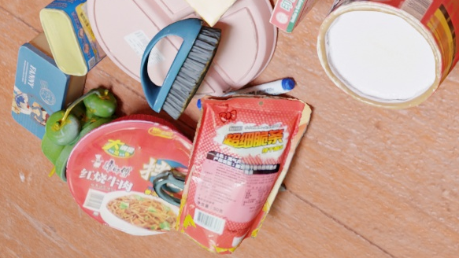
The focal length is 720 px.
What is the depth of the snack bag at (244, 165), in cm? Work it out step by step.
Endpoints: (259, 95), (226, 252)
Actual size: about 19.2 cm
Size in the image = sqrt((259 - 226)^2 + (252 - 95)^2) = 160 px
Depth = focal length * actual size / size in the image = 720 * 19.2 / 160 = 86.4 cm
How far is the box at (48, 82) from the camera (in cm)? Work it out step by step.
Endpoints: (83, 76), (31, 132)
Actual size: about 11.1 cm
Size in the image = sqrt((83 - 31)^2 + (132 - 76)^2) = 76 px
Depth = focal length * actual size / size in the image = 720 * 11.1 / 76 = 105.2 cm
